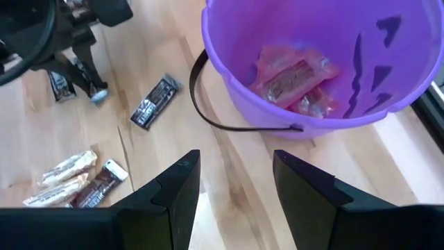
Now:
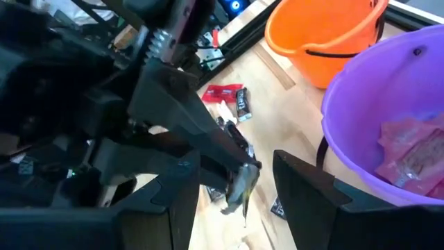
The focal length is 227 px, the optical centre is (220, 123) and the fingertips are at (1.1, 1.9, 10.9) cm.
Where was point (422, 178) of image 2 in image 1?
[278, 101]
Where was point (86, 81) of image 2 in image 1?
out of view
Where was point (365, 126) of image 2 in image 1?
[248, 43]
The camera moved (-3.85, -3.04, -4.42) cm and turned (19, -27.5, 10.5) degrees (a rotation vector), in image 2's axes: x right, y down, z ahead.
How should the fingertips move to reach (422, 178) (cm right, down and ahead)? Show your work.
Same point in image 1: (278, 101)
Lens distortion: small, but the shift is too small to rely on once the turn is undone
Depth ≈ 25.3 cm
Right of the camera ≈ 22.8 cm
Down from the camera ≈ 6.2 cm
From the fingertips = (right, down, depth) − fingertips = (22.8, 6.2, 25.3) − (1.1, 1.9, 10.9) = (21.7, 4.3, 14.4) cm
Would closing now pinch that exact spot? no
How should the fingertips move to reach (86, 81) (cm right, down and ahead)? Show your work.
Same point in image 1: out of view, so can't triangulate
Depth ≈ 12.5 cm
Right of the camera = (x − centre x) × depth / focal length = (86 − 220) × 12.5 / 227 = -7.4 cm
Down from the camera = (y − centre y) × depth / focal length = (81 − 123) × 12.5 / 227 = -2.3 cm
From the fingertips = (right, down, depth) − fingertips = (-7.4, -2.3, 12.5) − (1.1, 1.9, 10.9) = (-8.5, -4.2, 1.6) cm
Would closing now pinch that exact spot? no
